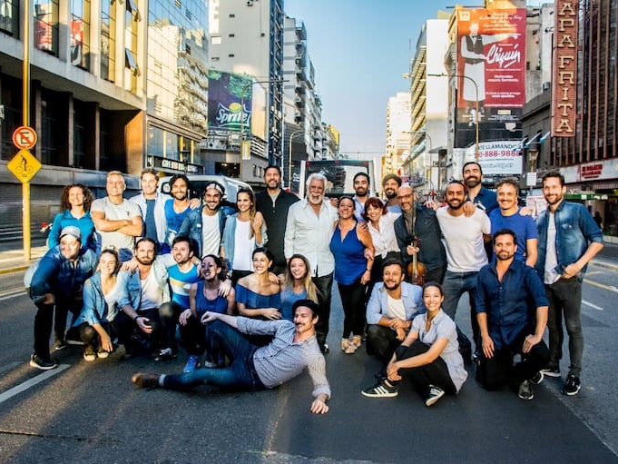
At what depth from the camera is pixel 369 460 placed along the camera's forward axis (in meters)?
3.40

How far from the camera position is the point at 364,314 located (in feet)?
20.8

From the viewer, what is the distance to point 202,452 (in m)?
3.46

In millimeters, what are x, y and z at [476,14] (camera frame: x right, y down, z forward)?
(18589, -24116, 60439)

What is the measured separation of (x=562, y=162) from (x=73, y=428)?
39.3 meters

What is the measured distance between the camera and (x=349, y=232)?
605 centimetres

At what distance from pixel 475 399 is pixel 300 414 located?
1.50 meters

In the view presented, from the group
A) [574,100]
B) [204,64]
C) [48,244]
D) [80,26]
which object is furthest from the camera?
[204,64]

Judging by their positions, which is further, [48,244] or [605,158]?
[605,158]

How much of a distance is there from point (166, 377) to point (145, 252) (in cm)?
160

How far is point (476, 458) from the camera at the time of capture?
3451 millimetres

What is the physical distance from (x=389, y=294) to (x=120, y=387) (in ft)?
8.74

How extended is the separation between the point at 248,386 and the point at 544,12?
62.3 meters

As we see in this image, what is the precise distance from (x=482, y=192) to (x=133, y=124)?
1223 inches

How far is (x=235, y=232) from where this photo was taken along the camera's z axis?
20.5 feet

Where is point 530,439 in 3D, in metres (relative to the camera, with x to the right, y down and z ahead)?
(1.52, 1.43, 3.75)

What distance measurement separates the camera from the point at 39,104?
25453 millimetres

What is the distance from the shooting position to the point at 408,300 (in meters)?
5.40

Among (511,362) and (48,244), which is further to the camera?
(48,244)

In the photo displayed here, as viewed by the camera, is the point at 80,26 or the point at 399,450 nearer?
the point at 399,450

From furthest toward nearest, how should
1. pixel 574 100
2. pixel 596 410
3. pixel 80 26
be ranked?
pixel 574 100, pixel 80 26, pixel 596 410

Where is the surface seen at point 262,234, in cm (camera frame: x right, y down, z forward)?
(-53, 3, 629)

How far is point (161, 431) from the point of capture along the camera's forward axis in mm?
3772
